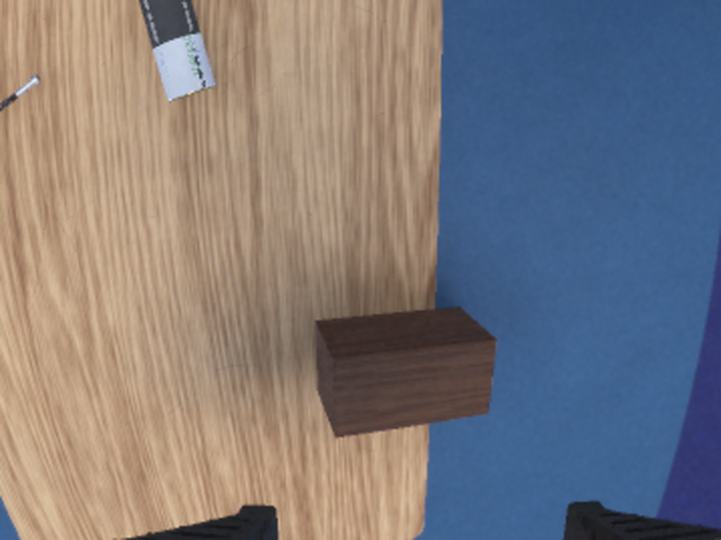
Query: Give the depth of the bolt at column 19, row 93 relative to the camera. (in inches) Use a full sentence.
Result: Relative to the camera, the bolt at column 19, row 93 sits at a depth of 7.0 in.
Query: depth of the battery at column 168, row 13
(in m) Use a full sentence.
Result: The camera sees the battery at column 168, row 13 at a depth of 0.174 m.
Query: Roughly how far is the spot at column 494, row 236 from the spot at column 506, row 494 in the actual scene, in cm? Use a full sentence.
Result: Between the spot at column 494, row 236 and the spot at column 506, row 494, the distance is 16.1 cm.
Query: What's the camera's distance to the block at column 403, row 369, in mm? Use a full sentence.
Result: Measured from the camera, the block at column 403, row 369 is 212 mm away.
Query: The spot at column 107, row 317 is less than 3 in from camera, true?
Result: No
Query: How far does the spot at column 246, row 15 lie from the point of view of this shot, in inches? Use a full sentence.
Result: Along the camera's viewing axis, the spot at column 246, row 15 is 7.8 in out.
